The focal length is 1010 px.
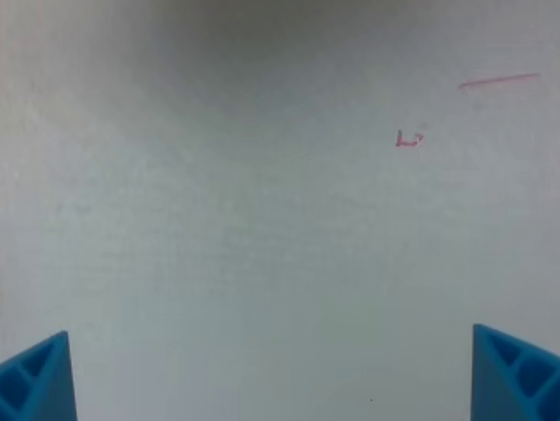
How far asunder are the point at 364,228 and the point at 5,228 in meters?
0.128

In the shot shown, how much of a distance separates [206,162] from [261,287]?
51 millimetres

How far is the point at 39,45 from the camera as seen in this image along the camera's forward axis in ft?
1.106

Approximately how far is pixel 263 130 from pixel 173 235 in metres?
0.050

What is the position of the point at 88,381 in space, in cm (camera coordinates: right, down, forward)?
(-7.3, 6.5, 38.0)

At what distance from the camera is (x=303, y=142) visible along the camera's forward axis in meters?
0.352

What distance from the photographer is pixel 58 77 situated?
13.42 inches

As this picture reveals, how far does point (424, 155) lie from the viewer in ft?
1.167

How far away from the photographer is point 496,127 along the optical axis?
1.159 feet

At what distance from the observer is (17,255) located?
0.361 m

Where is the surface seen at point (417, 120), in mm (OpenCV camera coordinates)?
(47, -31, 351)

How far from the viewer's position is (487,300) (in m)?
0.376

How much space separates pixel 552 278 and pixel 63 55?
191 mm

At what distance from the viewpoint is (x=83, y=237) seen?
360 millimetres

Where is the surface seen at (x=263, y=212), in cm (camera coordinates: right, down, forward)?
(-0.6, 0.1, 36.0)

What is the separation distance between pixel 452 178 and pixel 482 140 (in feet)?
0.054

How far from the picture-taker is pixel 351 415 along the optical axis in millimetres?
390

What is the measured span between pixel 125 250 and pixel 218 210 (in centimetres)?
3.7
